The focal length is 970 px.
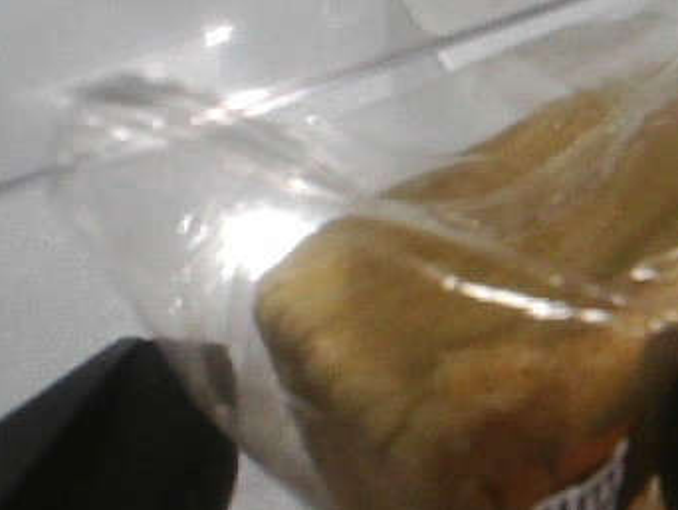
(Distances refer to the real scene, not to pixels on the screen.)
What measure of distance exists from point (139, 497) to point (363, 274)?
0.032m

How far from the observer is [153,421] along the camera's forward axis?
99 mm

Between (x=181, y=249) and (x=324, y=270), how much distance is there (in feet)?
0.584

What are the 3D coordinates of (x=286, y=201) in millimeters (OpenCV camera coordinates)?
(-10, -10, 182)

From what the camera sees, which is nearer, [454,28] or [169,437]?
[169,437]

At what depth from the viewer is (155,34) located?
335 millimetres

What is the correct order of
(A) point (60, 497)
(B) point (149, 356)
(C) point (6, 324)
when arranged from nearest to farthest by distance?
1. (A) point (60, 497)
2. (B) point (149, 356)
3. (C) point (6, 324)

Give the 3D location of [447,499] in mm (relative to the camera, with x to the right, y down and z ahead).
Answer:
(10, 23, 94)

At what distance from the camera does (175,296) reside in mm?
277

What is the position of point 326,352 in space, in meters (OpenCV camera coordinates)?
(-0.001, 0.010, 0.102)

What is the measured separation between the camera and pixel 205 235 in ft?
0.858

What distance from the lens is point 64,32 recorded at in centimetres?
33.4

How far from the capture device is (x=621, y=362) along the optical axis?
0.322 ft

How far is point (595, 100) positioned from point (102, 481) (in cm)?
8.5

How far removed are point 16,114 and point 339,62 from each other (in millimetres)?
104

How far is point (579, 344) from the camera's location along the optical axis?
0.098 meters

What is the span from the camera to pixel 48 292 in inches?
11.50

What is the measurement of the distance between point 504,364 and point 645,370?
0.053 feet

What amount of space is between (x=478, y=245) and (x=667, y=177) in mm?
30

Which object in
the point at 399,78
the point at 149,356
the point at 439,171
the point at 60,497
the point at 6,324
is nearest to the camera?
the point at 60,497

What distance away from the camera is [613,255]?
10.9cm

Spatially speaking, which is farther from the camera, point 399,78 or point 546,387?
point 399,78
